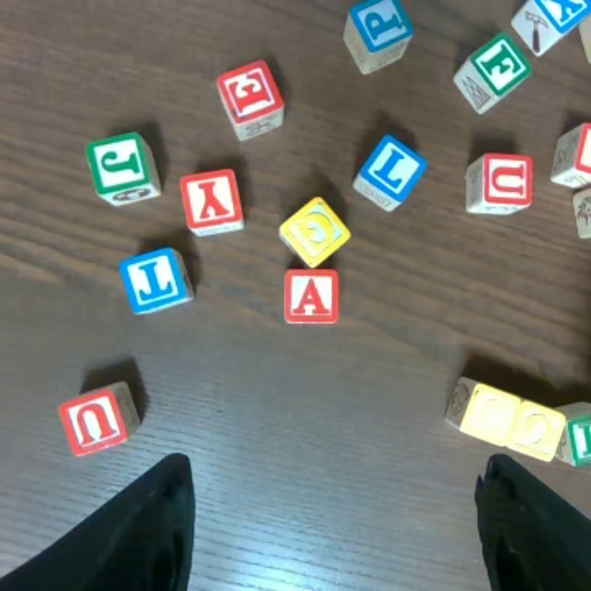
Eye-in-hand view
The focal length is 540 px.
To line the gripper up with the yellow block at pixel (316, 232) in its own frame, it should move 1cm left and 3cm down.
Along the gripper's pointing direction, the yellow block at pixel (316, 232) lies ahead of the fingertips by 22cm.
